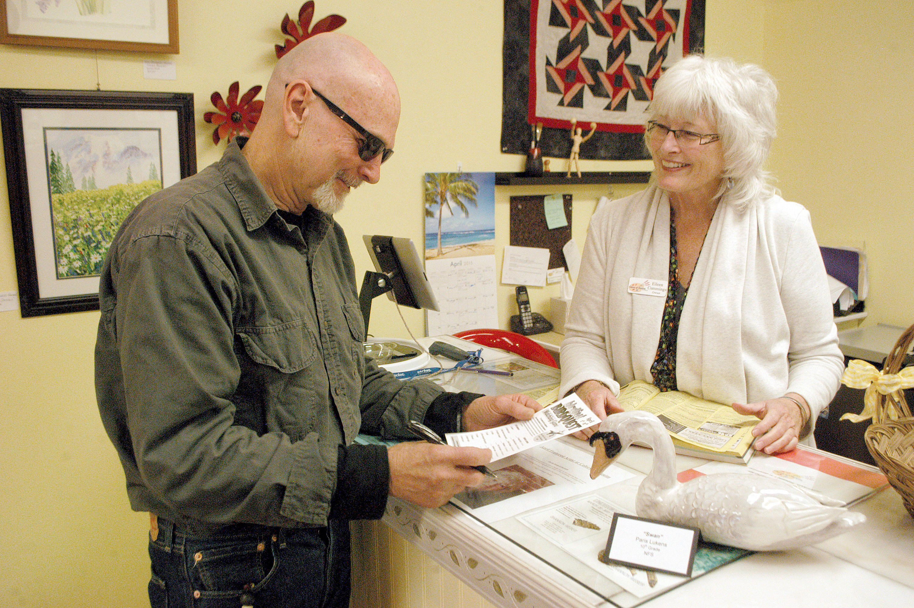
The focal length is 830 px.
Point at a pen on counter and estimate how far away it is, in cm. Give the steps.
Location: (441, 442)
Edge pixels: (410, 422), (496, 476)
Span in pixels = √((496 − 410)² + (476 − 422)²) = 102 px
Real span ≈ 13.5 cm
Depth = focal length × real span / span in pixels = 830 × 13.5 / 102 = 109.9 cm
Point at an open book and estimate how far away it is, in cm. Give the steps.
Location: (694, 422)
Edge pixels: (620, 389), (752, 450)
Span in pixels = √((752 − 620)² + (450 − 389)²) = 145 px
Real span ≈ 22.2 cm
Depth = focal length × real span / span in pixels = 830 × 22.2 / 145 = 127.1 cm
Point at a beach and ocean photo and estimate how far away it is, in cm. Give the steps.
Location: (460, 215)
Edge pixels: (456, 257), (462, 173)
Span in pixels = √((462 − 456)² + (257 − 173)²) = 84 px
Real span ≈ 22.4 cm
Depth = focal length × real span / span in pixels = 830 × 22.4 / 84 = 221.3 cm
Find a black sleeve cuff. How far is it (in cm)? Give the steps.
Location: (361, 483)
Edge pixels: (354, 518), (368, 445)
Span in pixels = √((368 − 354)² + (518 − 445)²) = 74 px
Real span ≈ 9.0 cm
Depth = focal length × real span / span in pixels = 830 × 9.0 / 74 = 100.9 cm
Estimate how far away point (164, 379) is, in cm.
91.4
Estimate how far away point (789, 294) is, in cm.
139.8
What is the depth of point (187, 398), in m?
0.919
